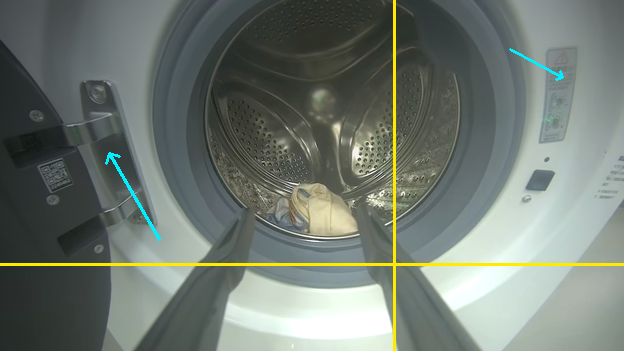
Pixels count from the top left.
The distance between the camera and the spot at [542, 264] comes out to twenty-five centimetres.
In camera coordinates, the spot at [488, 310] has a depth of twenty-eight centimetres.
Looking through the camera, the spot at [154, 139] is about nineteen centimetres away.
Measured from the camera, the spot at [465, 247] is twenty-six centimetres away.
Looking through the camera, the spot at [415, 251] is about twenty-six centimetres away.
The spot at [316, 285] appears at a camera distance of twenty-nine centimetres.
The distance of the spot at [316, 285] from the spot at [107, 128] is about twenty-six centimetres.
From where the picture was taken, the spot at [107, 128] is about eighteen centimetres away.
